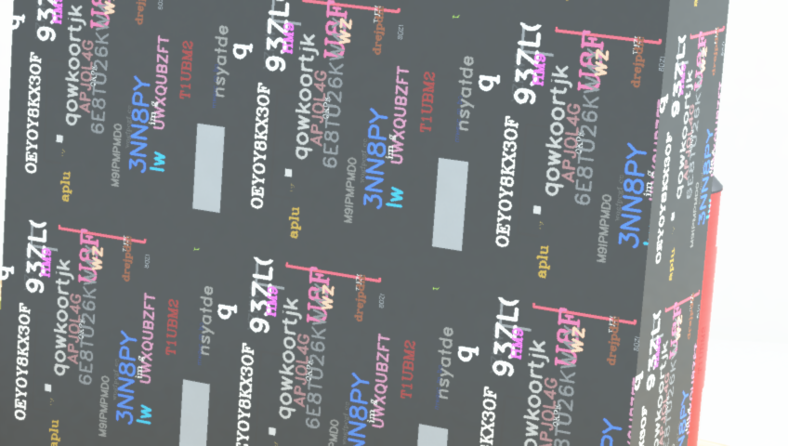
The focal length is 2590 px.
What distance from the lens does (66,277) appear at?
817 mm

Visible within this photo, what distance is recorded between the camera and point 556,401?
2.468 feet

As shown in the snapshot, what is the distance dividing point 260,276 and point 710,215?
250 mm

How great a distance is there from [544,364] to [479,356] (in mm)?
21

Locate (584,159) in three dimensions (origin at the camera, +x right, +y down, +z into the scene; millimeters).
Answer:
(54, -18, 738)

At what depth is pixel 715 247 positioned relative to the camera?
3.239ft

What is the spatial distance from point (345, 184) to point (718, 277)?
3.32 meters

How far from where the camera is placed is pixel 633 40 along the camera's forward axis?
2.384 ft

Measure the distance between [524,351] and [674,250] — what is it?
0.174ft

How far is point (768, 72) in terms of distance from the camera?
156.94 inches

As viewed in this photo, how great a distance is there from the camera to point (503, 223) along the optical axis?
751 mm

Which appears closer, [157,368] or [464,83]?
[464,83]

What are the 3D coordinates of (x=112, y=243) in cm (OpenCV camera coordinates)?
(-8.8, 0.7, 80.8)

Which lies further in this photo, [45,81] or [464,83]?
[45,81]

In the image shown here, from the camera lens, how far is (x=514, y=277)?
0.75 m

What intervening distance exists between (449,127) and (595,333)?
73mm

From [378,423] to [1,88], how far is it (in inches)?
126.43

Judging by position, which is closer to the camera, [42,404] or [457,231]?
[457,231]

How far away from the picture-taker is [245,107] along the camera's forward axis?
30.76 inches

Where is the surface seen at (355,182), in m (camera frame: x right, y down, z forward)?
(-0.011, -0.012, 0.769)

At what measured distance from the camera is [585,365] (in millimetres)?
747
